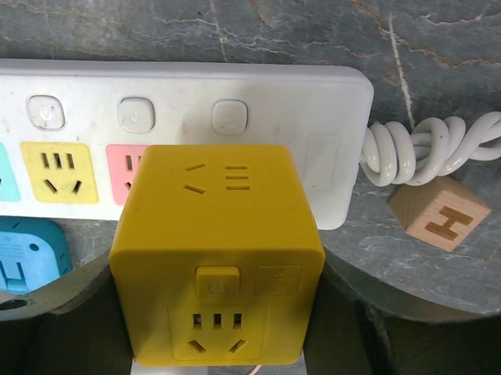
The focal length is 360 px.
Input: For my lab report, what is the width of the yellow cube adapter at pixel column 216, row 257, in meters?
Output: 0.058 m.
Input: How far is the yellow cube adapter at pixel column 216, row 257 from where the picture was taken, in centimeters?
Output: 9.5 cm.
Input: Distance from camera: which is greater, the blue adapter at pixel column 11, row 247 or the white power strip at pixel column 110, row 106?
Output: The blue adapter.
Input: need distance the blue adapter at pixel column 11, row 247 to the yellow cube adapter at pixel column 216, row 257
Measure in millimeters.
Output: 182 mm.
